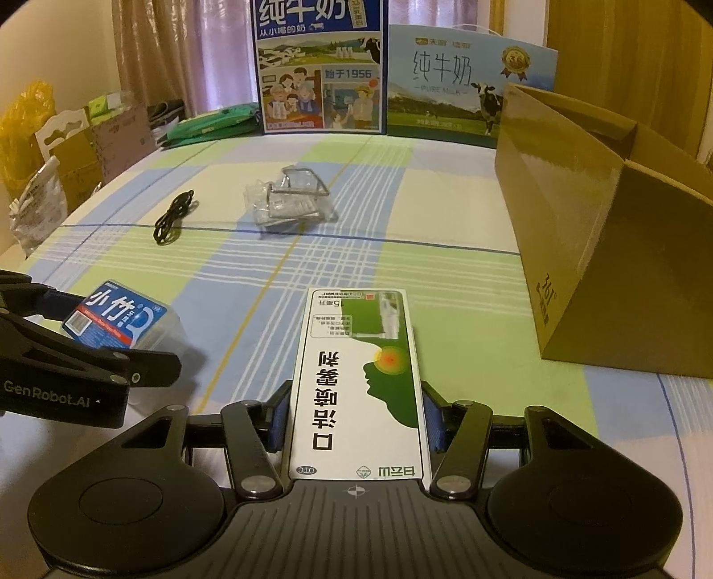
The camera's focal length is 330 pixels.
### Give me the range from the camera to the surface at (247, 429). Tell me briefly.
Close to 80 mm.

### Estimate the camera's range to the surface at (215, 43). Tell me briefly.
Close to 1064 mm.

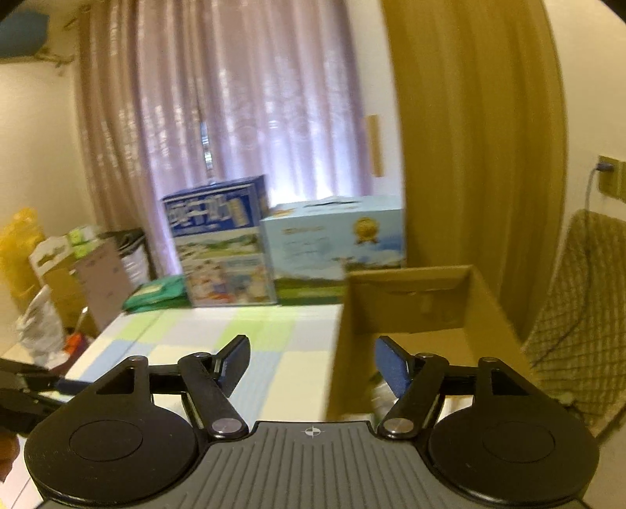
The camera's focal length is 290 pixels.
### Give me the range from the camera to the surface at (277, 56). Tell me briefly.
Close to 1163 mm.

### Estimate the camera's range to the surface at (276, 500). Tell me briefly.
Close to 38 mm.

